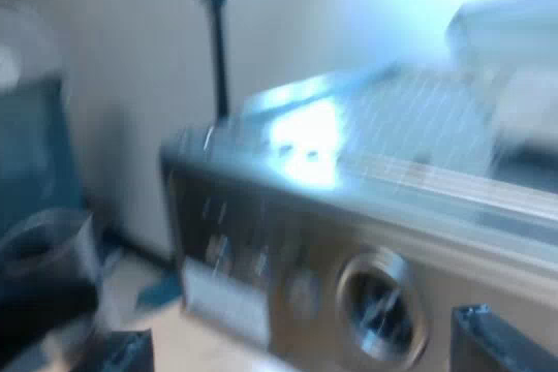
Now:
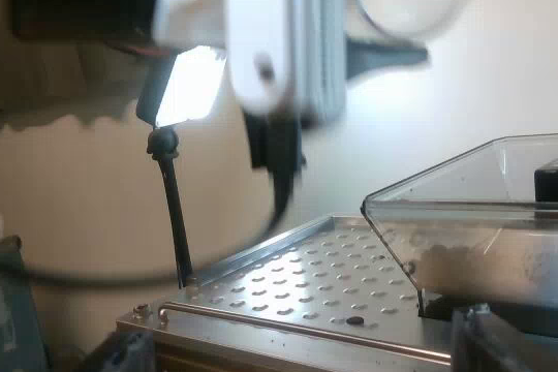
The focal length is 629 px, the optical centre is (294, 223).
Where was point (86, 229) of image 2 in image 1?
[132, 75]
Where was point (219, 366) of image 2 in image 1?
[265, 197]
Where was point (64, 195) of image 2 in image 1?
[111, 37]
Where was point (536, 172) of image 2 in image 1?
out of view
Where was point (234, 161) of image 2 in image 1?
[288, 11]
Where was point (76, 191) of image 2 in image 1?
[124, 33]
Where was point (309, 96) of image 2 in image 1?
out of view
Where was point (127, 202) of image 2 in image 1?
[175, 48]
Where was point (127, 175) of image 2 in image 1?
[176, 19]
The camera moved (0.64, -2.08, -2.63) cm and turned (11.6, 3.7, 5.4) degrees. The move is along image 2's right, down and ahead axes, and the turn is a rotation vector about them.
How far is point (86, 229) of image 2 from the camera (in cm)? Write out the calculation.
In image 1: (132, 75)
Lens distortion: small
With the camera's turn undone = (132, 75) rotated by (-11.6, -3.7, -5.4) degrees = (85, 221)
Shift in y = 221 - 229 = -8 px, too small to triangulate
Estimated depth ≈ 184.8 cm
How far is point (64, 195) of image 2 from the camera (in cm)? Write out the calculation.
In image 1: (111, 37)
Lens distortion: small
With the camera's turn undone = (111, 37) rotated by (-11.6, -3.7, -5.4) degrees = (63, 186)
Shift in y = 186 - 195 = -9 px, too small to triangulate
Estimated depth ≈ 187.0 cm
